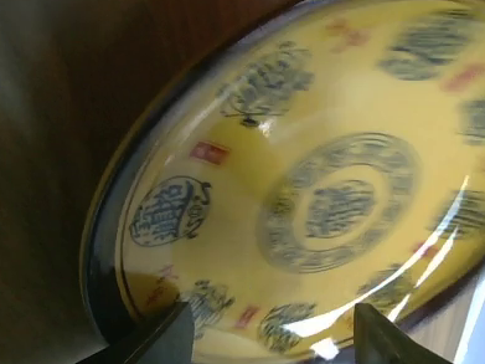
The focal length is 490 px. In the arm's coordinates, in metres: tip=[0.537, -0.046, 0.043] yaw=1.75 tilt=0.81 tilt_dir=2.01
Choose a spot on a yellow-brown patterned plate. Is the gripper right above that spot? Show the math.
Yellow-brown patterned plate: at (351, 189)
Where the gripper would land: (257, 306)
Offset right in the picture ≈ 0.029 m
Offset up in the picture ≈ 0.034 m
Picture right, in the arm's axes = (cos(yaw), sin(yaw)) = (cos(1.75), sin(1.75)) = (-0.178, 0.984)
Picture up, in the arm's axes = (-sin(yaw), cos(yaw)) = (-0.984, -0.178)
Move = offset right * picture right + offset up * picture up = 0.029 * (-0.178, 0.984) + 0.034 * (-0.984, -0.178) = (-0.039, 0.022) m
Target = tip + move = (0.537, -0.046) + (-0.039, 0.022) = (0.498, -0.024) m
Distance to move = sqrt((-0.039)^2 + 0.022^2) = 0.045 m
Lined up (within 0.02 m)? 0.045 >= 0.02, so no
